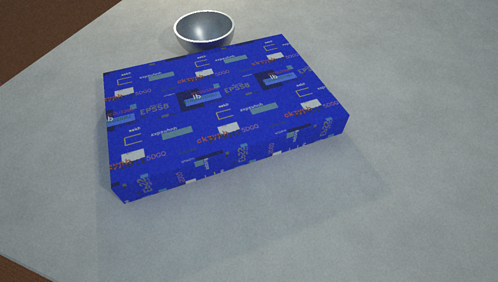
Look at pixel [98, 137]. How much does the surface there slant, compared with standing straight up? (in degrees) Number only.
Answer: 90
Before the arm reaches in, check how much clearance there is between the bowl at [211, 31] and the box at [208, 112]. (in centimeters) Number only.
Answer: 0.5
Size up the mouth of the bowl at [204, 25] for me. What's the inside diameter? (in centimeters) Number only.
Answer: 8.1
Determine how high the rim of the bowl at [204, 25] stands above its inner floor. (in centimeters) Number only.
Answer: 3.8
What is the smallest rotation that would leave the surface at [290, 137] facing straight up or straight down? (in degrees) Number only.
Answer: 90
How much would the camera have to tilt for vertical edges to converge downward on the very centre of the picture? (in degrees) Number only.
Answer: 38
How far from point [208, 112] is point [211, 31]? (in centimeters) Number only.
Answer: 19.8
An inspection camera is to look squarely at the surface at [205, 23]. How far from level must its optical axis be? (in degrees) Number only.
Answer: 21
